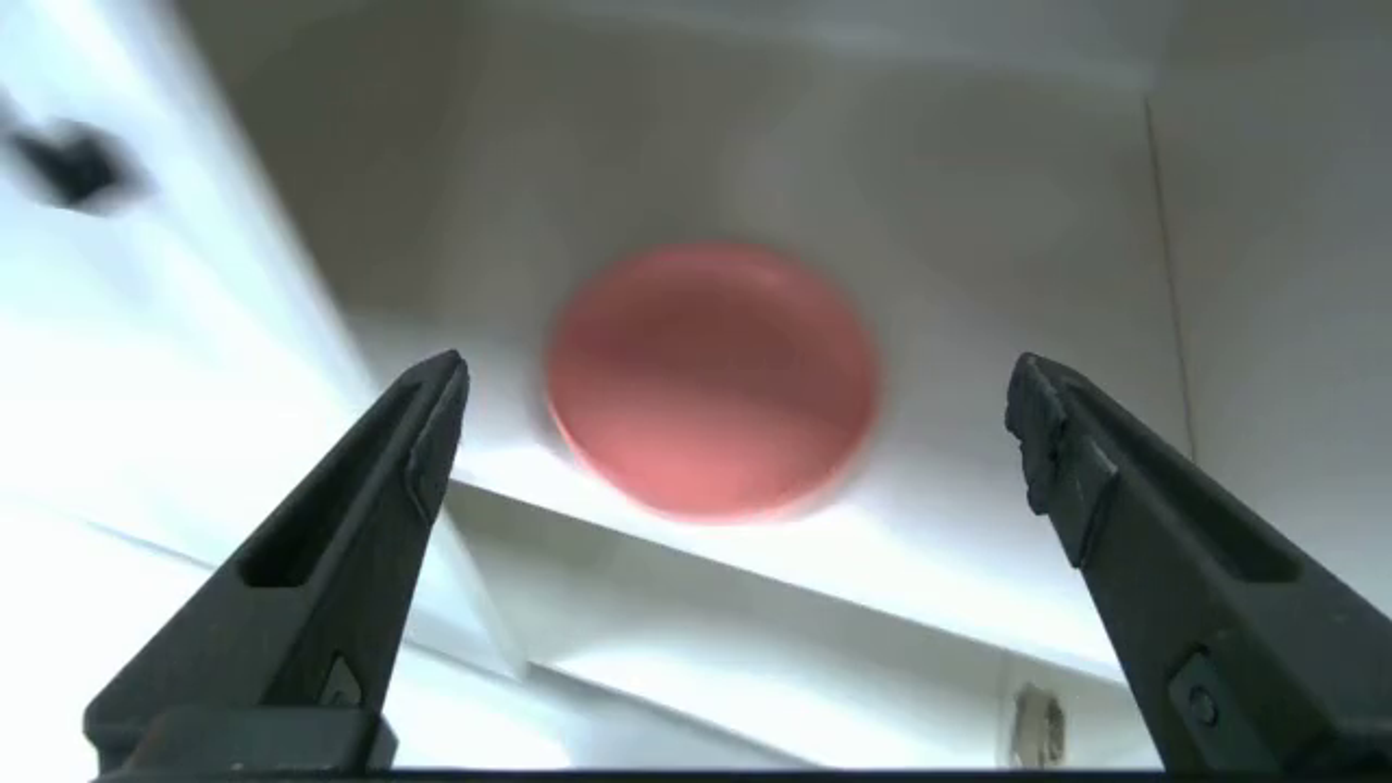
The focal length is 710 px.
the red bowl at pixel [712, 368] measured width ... 6.3 in
